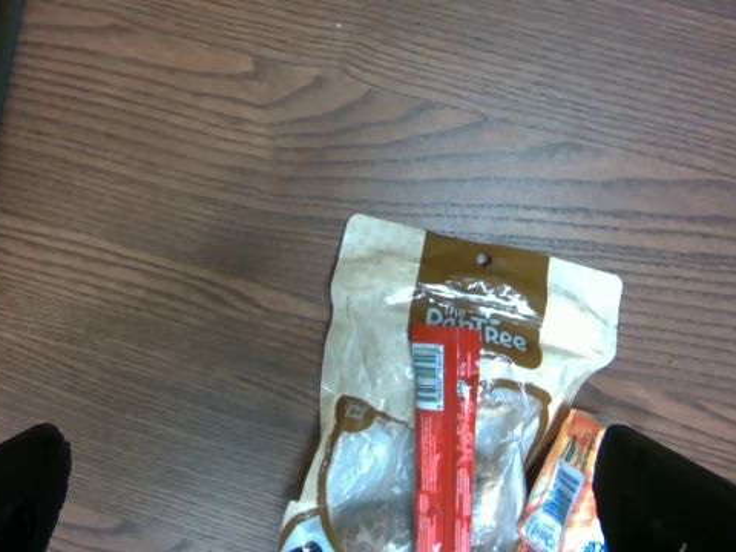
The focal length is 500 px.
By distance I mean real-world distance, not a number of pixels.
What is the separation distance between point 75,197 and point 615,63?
311 millimetres

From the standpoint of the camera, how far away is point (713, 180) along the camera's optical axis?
286 millimetres

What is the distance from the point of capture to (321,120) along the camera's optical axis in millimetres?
277

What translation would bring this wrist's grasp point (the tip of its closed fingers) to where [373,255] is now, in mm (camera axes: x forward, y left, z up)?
(180, -12, 45)

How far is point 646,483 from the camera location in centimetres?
7.8

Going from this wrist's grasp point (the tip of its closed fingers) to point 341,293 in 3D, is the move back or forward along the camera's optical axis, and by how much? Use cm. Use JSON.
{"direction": "forward", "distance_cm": 17.6}

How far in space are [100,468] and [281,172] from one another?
8.21 inches

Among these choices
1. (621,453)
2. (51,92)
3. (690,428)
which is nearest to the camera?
(621,453)

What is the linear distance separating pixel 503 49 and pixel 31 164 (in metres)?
0.277

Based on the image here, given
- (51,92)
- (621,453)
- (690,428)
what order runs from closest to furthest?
(621,453) < (51,92) < (690,428)

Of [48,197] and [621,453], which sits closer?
[621,453]

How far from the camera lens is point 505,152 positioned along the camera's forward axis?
0.281 metres

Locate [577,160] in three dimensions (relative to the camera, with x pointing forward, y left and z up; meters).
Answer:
(0.283, -0.114, 0.063)

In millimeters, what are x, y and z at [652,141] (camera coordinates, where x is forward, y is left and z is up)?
(283, -153, 73)

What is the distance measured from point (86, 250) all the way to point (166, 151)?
75 millimetres

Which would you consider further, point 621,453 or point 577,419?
point 577,419

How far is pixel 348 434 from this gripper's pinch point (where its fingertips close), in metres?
0.189

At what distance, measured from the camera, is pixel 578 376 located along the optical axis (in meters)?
0.276

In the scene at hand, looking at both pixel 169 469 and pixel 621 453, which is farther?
pixel 169 469

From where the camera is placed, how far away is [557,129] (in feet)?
0.924

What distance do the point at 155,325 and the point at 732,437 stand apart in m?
0.333

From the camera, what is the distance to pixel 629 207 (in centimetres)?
28.5

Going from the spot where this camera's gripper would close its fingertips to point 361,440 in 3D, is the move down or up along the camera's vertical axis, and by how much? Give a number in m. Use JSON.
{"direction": "down", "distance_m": 0.057}

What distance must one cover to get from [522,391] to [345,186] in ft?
0.470

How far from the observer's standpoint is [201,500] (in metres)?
0.289

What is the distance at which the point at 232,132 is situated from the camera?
10.88 inches

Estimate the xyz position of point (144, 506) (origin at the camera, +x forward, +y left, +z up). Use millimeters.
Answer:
(289, 135, -140)
